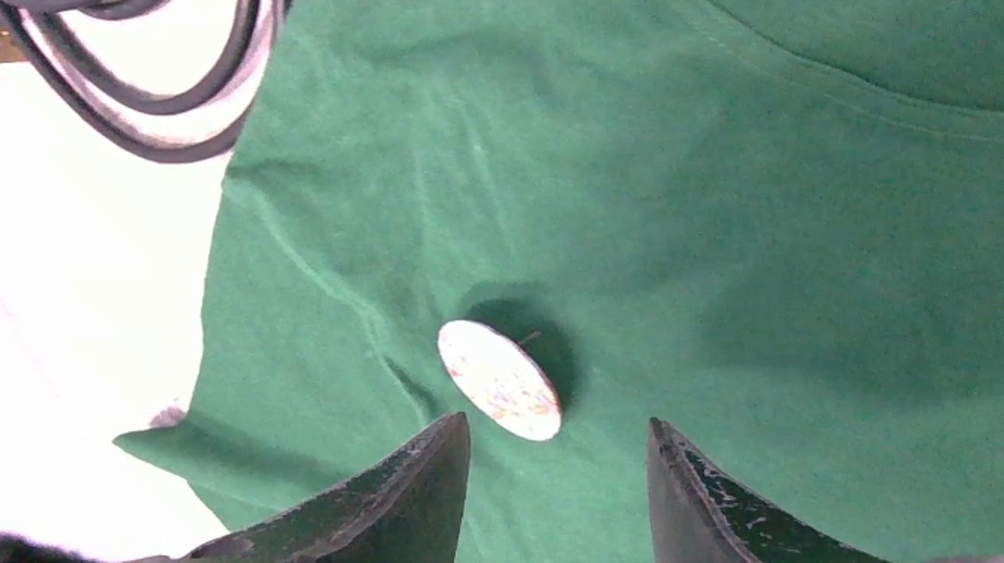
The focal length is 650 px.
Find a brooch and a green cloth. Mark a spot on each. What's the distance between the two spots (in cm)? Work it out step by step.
Brooch: pixel (499, 381), depth ~ 18.3 cm
Green cloth: pixel (848, 291), depth ~ 14.1 cm
Difference in the image plane ~ 8.4 cm
Depth difference = 18.3 - 14.1 = 4.2 cm
Straight-line distance = sqrt(difference in the image plane**2 + depth difference**2) = sqrt(8.4**2 + 4.2**2) = 9.4 cm
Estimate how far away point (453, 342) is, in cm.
18.7
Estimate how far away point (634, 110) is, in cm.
14.4
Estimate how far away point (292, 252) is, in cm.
19.9
